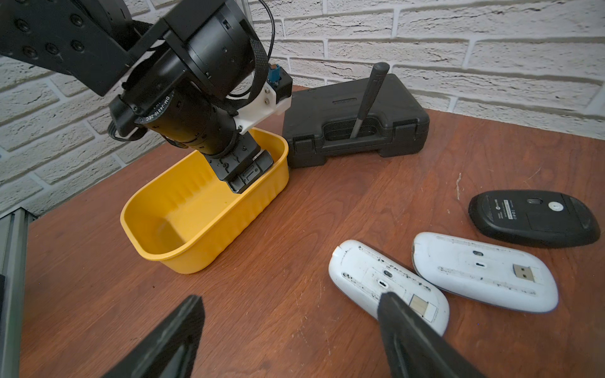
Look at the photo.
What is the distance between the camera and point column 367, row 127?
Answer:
It's 0.355m away.
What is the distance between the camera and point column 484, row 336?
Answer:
It's 0.190m away.
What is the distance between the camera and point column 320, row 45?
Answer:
It's 0.578m away.
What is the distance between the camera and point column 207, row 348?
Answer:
It's 0.222m away.
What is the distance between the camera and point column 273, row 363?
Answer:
It's 0.204m away.
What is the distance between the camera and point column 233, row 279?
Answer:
It's 0.267m away.
